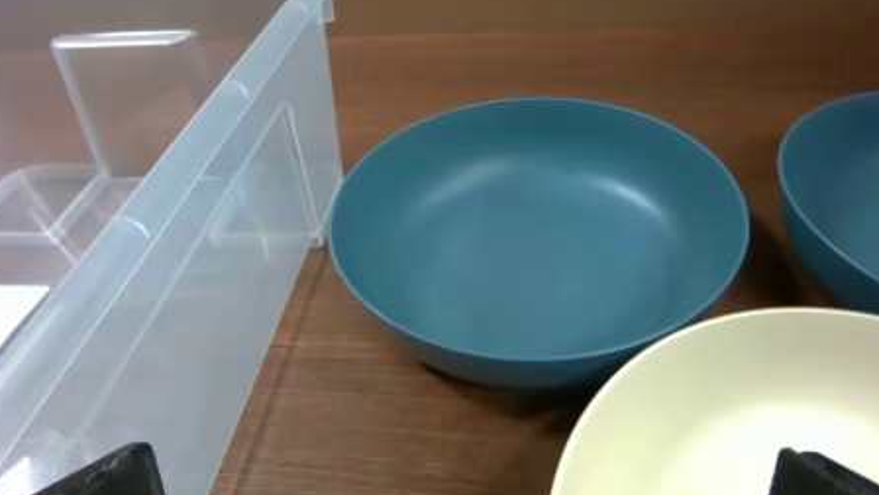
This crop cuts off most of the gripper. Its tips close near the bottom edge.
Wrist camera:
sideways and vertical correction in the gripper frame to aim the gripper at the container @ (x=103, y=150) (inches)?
Move 10.1 inches to the left and 1.9 inches down.
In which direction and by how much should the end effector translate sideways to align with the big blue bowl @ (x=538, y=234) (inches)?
1.2 inches to the right.
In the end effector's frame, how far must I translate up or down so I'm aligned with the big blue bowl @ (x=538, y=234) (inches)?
Go 2.9 inches down.
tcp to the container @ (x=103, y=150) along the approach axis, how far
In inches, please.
13.3 inches more.
